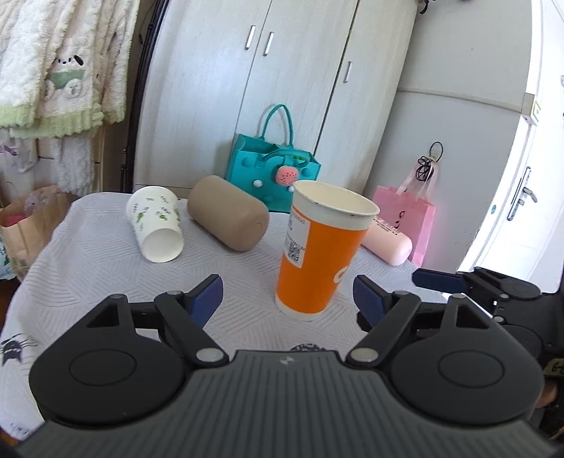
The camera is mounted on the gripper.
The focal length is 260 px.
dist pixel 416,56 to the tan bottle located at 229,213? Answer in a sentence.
The tan bottle located at 229,213 lies at a distance from pixel 416,56 of about 1229 millimeters.

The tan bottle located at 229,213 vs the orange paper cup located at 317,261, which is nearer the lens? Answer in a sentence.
Between the tan bottle located at 229,213 and the orange paper cup located at 317,261, the one that comes first in depth is the orange paper cup.

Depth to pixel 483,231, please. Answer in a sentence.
Pixel 483,231 appears at a camera distance of 707 millimeters.

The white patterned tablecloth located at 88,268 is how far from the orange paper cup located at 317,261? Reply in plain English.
Straight-line distance, the orange paper cup located at 317,261 to the white patterned tablecloth located at 88,268: 246 millimeters.

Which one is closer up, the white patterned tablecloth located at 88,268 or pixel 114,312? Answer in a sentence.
Of the white patterned tablecloth located at 88,268 and pixel 114,312, the shallower in depth is pixel 114,312.

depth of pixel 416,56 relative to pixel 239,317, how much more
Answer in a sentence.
The extra depth of pixel 416,56 over pixel 239,317 is 726 millimeters.

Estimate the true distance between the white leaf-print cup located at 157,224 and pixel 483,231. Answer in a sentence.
A straight line from the white leaf-print cup located at 157,224 to pixel 483,231 would be 929 millimeters long.

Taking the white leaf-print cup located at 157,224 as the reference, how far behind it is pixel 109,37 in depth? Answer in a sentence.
Measured from the camera, pixel 109,37 sits behind the white leaf-print cup located at 157,224 by 235 millimeters.

